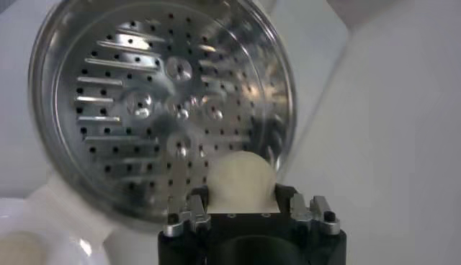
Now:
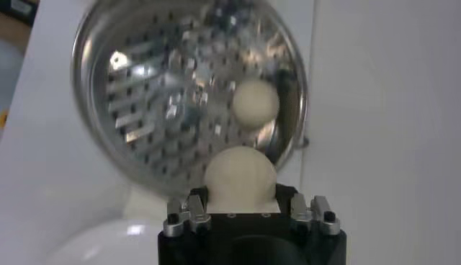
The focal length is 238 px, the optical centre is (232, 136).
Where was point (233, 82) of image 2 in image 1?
[219, 110]
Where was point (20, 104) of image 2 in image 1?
out of view
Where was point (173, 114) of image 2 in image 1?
[144, 114]
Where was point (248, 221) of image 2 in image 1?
on the gripper
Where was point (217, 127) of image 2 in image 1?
[186, 149]
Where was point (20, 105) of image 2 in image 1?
out of view
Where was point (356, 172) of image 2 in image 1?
hidden
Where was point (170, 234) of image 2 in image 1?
on the gripper
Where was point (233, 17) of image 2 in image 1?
[247, 49]
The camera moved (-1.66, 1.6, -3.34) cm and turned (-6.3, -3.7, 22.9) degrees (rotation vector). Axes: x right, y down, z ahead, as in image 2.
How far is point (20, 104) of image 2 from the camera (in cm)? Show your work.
Same point in image 1: out of view, so can't triangulate
Depth ≈ 39.9 cm
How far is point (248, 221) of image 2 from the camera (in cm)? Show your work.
Same point in image 1: it moves with the camera, so can't triangulate
Depth ≈ 15.8 cm
